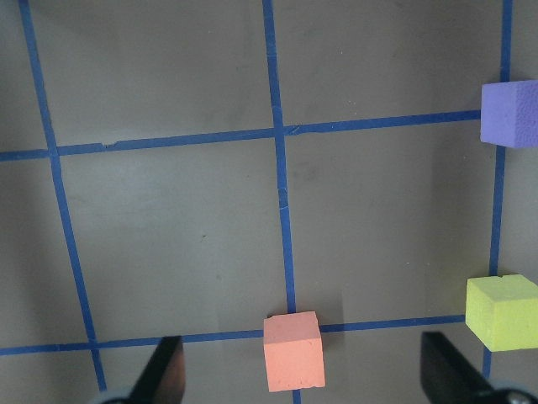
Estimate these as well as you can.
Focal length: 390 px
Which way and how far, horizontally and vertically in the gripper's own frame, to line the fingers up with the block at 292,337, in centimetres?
1.0 right, then 10.9 down
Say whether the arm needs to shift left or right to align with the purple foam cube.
right
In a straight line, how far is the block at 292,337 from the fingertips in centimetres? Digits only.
27.0
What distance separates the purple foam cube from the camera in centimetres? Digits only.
36.4
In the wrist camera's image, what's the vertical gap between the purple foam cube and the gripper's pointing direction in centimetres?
11.6 up
